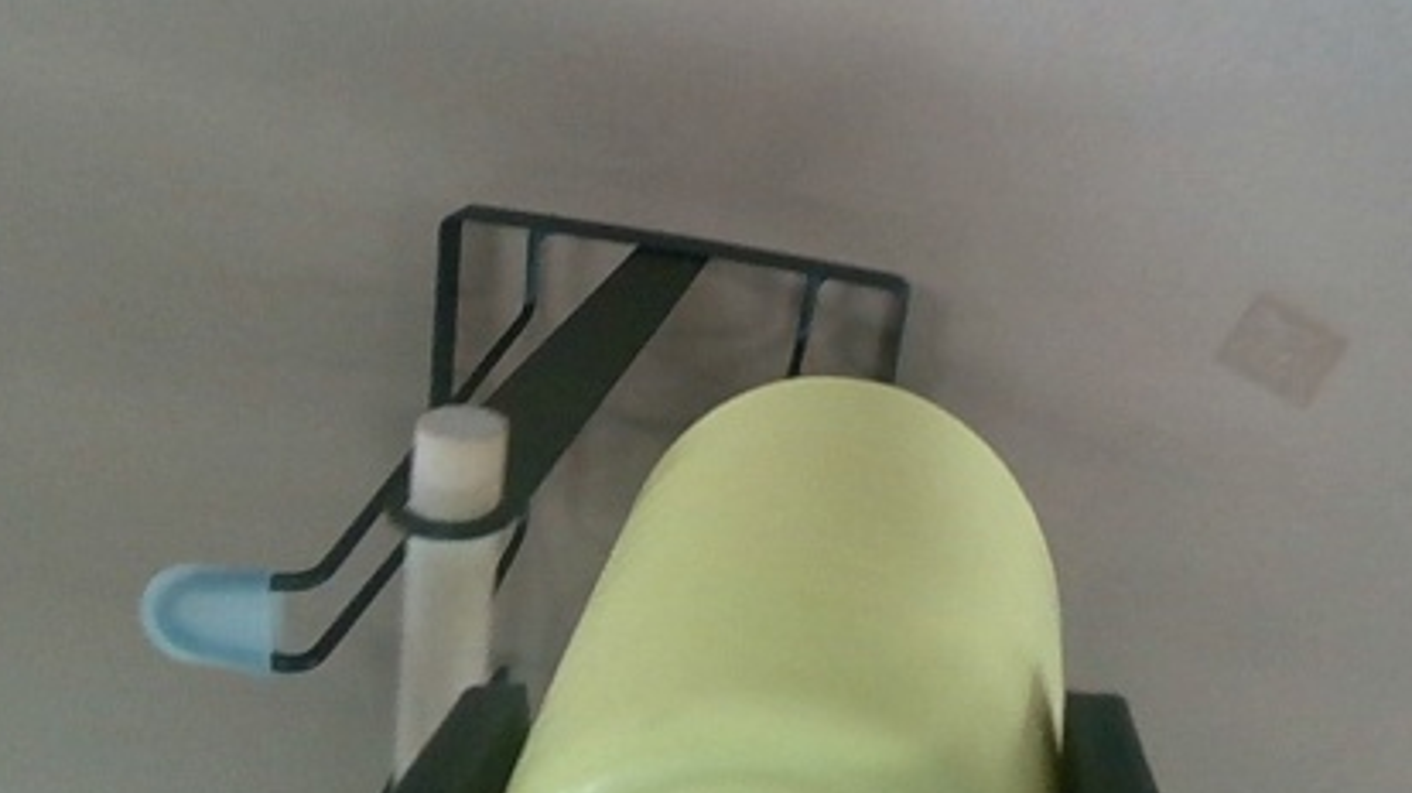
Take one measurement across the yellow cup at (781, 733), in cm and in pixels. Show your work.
True size: about 5.3 cm
Edge pixels: (535, 733), (1054, 733)
Apparent size = 1054 - 535 = 519 px
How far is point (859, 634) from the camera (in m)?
0.130
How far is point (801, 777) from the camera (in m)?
0.113
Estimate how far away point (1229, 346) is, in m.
0.367
